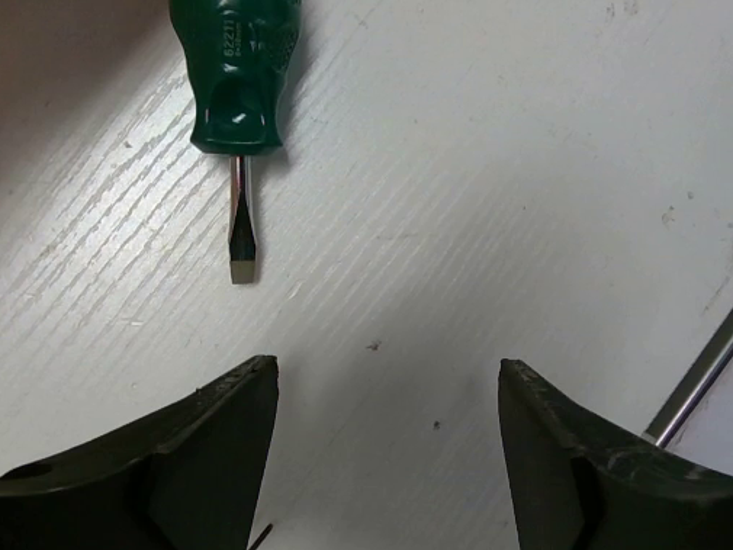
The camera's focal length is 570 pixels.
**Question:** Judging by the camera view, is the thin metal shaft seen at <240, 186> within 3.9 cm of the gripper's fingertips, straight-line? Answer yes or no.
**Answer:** no

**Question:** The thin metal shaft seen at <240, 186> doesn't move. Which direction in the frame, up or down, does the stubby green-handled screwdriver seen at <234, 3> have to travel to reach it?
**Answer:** down

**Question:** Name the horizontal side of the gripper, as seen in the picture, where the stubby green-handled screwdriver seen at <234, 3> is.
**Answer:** left

